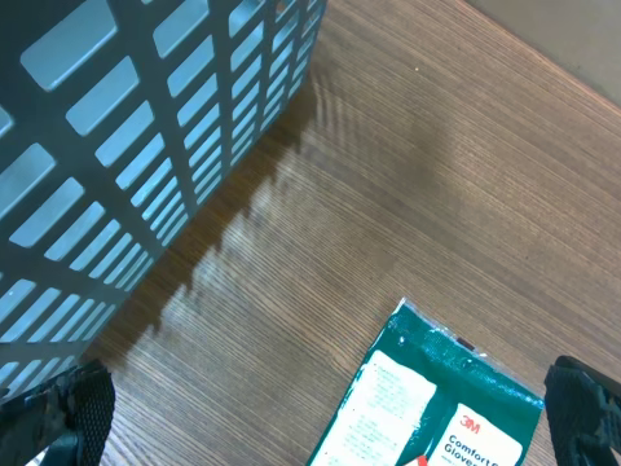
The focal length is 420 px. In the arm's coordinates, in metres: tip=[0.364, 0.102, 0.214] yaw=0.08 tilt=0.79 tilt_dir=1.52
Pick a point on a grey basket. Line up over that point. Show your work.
Grey basket: at (100, 102)
Spot straight below the gripper: (290, 379)
Gap right in the picture ≈ -0.069 m
Gap up in the picture ≈ 0.079 m
Picture right, in the arm's axes = (cos(yaw), sin(yaw)) = (cos(0.08), sin(0.08)) = (0.997, 0.080)
Picture up, in the arm's axes = (-sin(yaw), cos(yaw)) = (-0.080, 0.997)
Move = gap right * picture right + gap up * picture up = -0.069 * (0.997, 0.080) + 0.079 * (-0.080, 0.997) = (-0.075, 0.073) m
Goal = tip + move = (0.364, 0.102) + (-0.075, 0.073) = (0.289, 0.175) m
Distance to move = sqrt((-0.075)^2 + 0.073^2) = 0.105 m
Lined up to begin with (within 0.02 m)? 0.105 >= 0.02, so no
